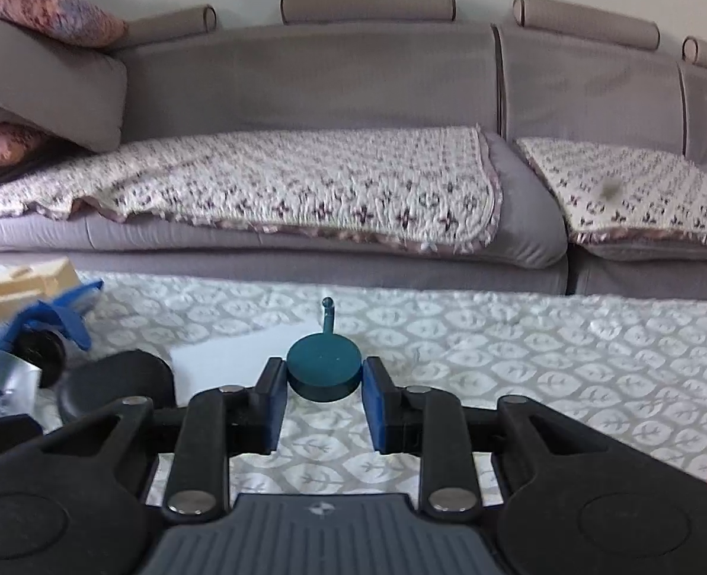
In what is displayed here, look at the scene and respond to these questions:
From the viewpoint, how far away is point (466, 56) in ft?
3.499

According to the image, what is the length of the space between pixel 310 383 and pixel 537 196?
25.30 inches

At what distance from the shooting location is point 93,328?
0.272 m

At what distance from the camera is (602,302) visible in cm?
28.4

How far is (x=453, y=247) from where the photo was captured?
608 mm

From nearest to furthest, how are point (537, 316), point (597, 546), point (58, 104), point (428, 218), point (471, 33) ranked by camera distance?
point (597, 546), point (537, 316), point (428, 218), point (58, 104), point (471, 33)

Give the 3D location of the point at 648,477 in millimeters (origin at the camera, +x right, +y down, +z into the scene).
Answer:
(50, 32, 57)

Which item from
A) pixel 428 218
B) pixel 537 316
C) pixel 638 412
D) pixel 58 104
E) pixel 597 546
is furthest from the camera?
pixel 58 104

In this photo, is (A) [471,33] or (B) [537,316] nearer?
(B) [537,316]

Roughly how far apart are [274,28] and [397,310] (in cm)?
112.7

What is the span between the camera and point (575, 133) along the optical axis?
1.113 m

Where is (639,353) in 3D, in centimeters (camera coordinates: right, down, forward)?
(18.3, 4.3, 23.9)

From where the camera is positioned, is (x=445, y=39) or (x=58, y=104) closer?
(x=58, y=104)

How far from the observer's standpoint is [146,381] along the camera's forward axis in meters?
0.204

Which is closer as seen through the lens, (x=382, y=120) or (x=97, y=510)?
(x=97, y=510)

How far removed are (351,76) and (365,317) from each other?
1.032 meters

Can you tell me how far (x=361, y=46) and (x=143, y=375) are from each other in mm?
1135

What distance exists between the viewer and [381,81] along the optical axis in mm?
1121

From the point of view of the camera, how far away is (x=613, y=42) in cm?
101.2

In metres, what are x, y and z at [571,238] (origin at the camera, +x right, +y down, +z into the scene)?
(0.346, -0.074, 0.639)

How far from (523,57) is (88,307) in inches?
48.03

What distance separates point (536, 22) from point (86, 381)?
132.7cm

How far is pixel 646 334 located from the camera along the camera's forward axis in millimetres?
248
